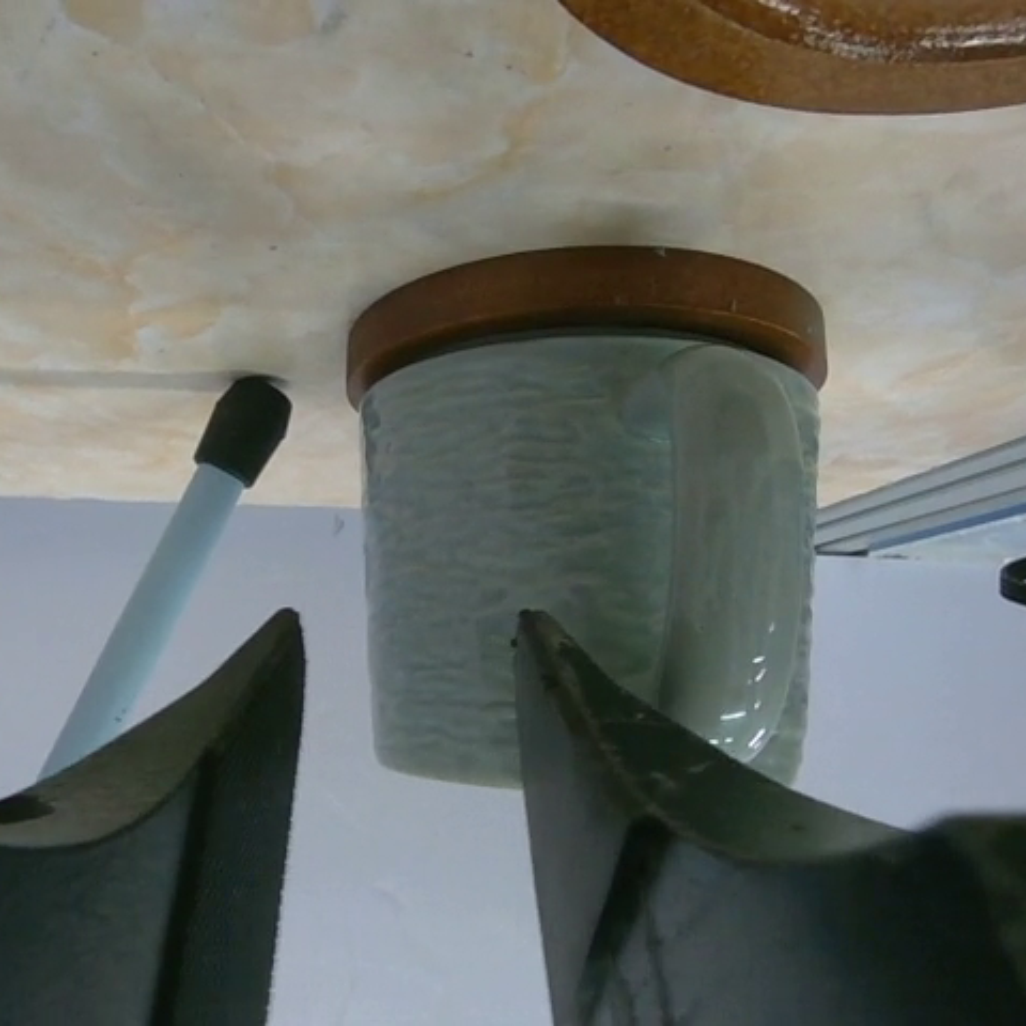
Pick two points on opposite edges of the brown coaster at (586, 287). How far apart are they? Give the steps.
True size ≈ 9.6 cm
Edge pixels: (351, 330), (818, 311)
Size in the image = √((818 − 351)² + (330 − 311)²) = 467 px
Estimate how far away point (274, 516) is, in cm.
44.6
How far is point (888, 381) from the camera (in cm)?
23.9
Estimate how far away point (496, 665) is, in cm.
17.1
